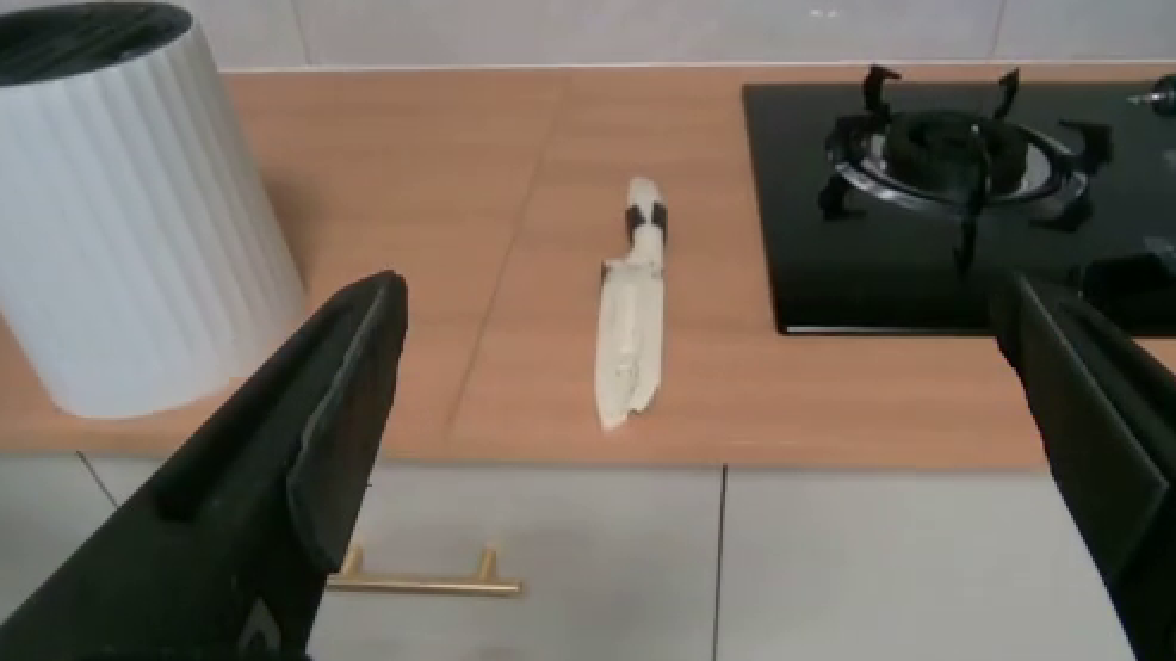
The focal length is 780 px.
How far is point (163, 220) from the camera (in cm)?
40.8
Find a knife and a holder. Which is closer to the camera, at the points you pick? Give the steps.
Knife: pixel (633, 330), depth ≈ 49.1 cm
Holder: pixel (96, 204), depth ≈ 38.1 cm
Comparison: 38.1 < 49.1
Closer to the camera: holder
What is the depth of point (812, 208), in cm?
61.1
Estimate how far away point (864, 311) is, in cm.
51.2
